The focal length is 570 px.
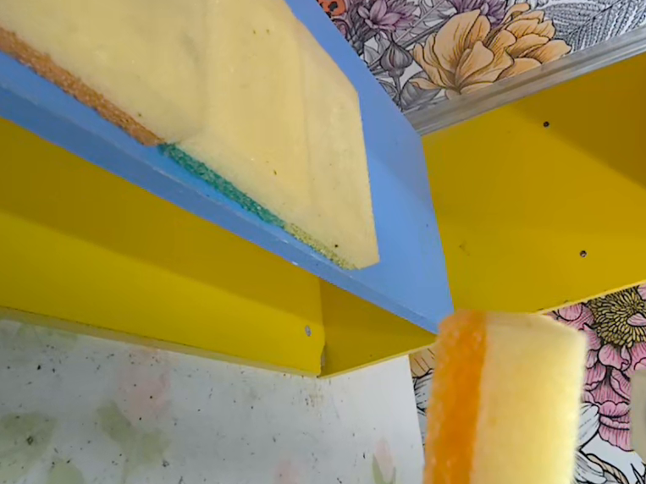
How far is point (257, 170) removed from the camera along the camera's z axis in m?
0.24

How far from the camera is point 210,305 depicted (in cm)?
44.6

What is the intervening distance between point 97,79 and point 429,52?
27.54 inches

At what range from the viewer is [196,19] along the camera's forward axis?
0.23m

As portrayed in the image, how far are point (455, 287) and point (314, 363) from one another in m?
0.14

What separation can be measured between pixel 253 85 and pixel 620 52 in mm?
756

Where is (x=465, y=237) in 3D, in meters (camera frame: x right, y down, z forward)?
(0.136, -0.004, 0.527)

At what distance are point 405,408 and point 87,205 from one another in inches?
18.58

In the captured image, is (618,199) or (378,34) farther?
(378,34)

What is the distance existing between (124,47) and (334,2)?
592mm

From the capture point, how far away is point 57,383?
13.66 inches

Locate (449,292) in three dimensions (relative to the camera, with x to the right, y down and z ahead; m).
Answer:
(0.116, 0.043, 0.511)

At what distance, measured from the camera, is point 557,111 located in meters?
0.51

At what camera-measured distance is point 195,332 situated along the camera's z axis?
1.397ft

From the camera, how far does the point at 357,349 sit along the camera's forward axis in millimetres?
554

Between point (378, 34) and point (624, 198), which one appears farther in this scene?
point (378, 34)

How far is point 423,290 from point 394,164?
0.332 feet

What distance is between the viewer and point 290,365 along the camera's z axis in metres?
0.51

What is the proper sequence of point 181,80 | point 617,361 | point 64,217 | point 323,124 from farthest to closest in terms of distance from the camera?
point 617,361 > point 64,217 > point 323,124 > point 181,80

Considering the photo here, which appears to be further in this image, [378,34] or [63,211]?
[378,34]

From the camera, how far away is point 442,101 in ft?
3.05

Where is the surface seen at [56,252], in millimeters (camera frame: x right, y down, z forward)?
(-133, 5, 353)

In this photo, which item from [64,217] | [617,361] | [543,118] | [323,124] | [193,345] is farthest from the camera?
[617,361]
